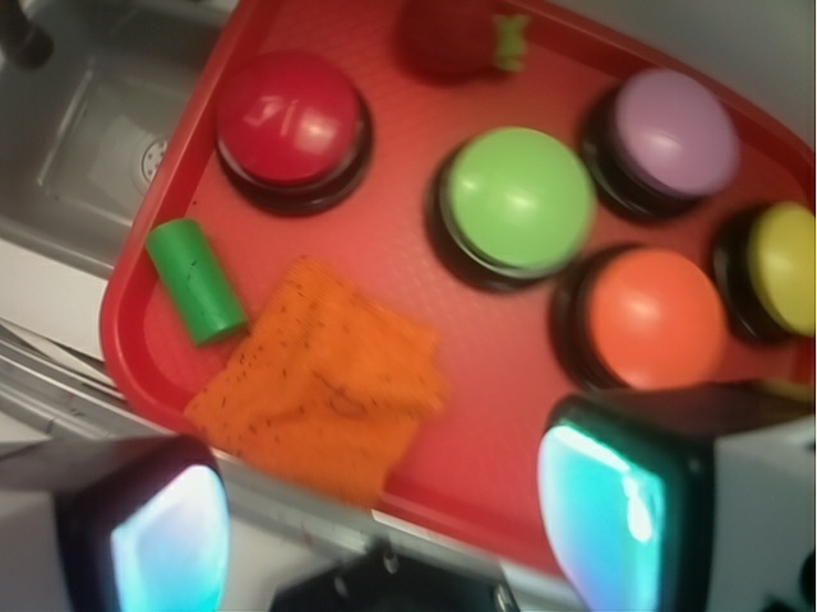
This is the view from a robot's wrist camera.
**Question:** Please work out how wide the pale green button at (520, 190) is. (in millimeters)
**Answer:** 74

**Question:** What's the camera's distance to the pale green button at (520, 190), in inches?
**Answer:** 8

